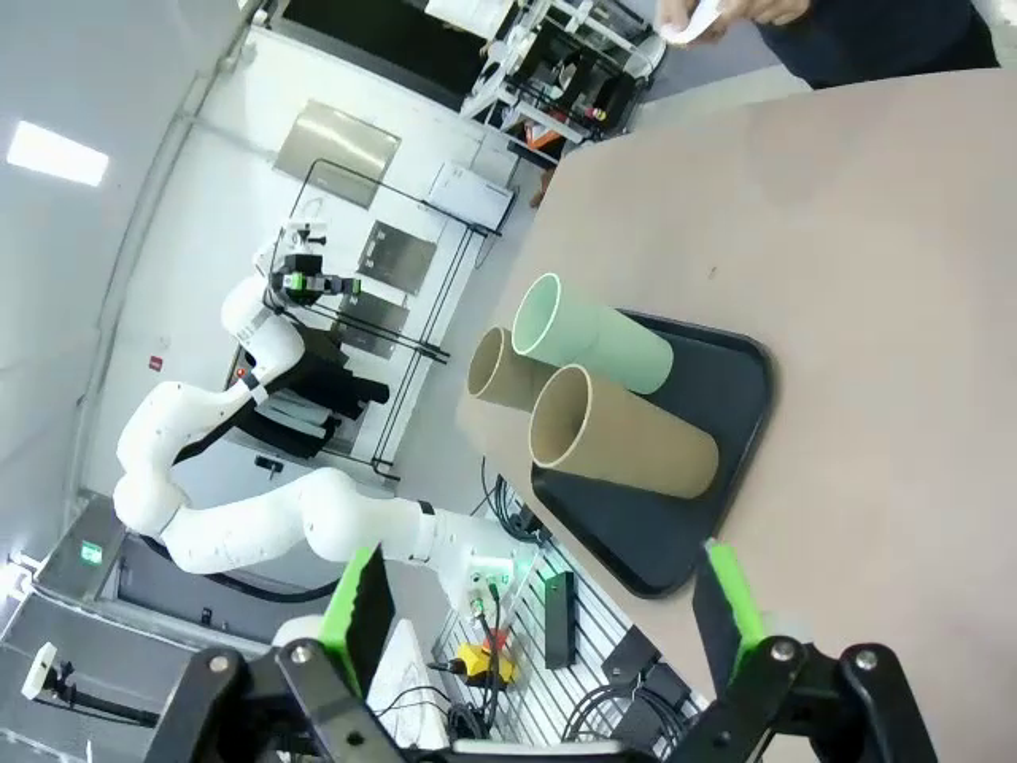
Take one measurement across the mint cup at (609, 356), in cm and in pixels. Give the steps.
Actual size ~ 17.3 cm
Edges: (520, 303), (659, 386)
Apparent size = sqrt((659 - 520)**2 + (386 - 303)**2) = 162 px
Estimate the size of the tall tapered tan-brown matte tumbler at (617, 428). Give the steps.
Actual size ~ 17.1 cm
Edges: (534, 411), (718, 450)
Apparent size = sqrt((718 - 534)**2 + (450 - 411)**2) = 188 px
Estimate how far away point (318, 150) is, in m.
3.900
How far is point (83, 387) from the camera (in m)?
3.556
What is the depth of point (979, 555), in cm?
25.7
